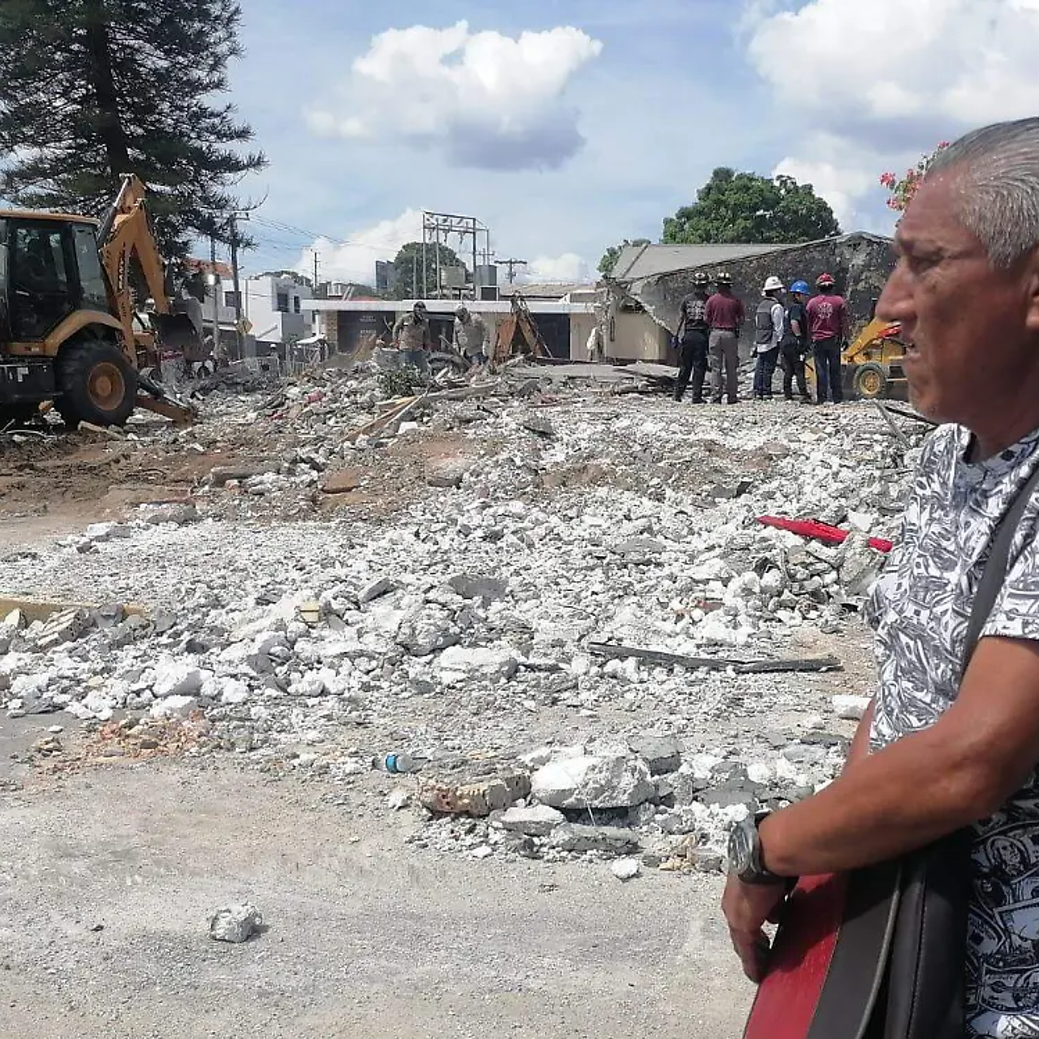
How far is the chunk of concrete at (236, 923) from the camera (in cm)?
329.5
